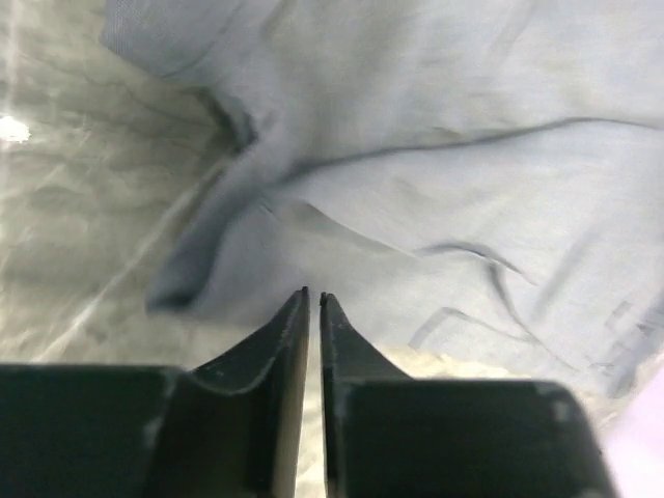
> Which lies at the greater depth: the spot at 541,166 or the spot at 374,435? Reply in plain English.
The spot at 541,166, by depth.
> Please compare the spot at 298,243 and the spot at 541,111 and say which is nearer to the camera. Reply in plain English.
The spot at 298,243.
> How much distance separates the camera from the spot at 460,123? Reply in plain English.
The depth is 17.5 cm.
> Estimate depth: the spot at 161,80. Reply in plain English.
Maybe 11.5 cm.
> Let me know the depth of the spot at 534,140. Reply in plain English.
19.9 cm.
